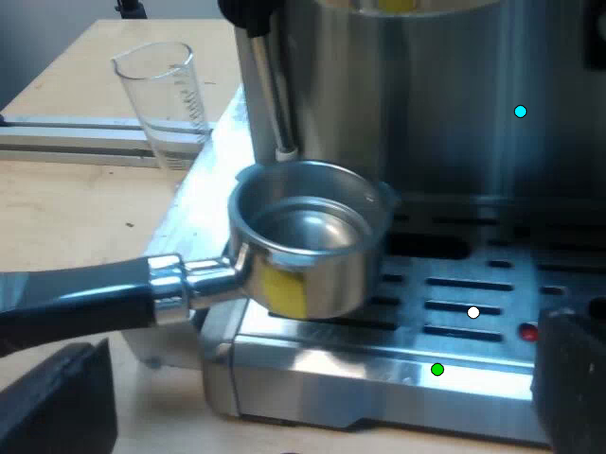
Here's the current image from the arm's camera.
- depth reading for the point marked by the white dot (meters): 0.282
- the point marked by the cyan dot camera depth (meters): 0.297
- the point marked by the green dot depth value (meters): 0.265
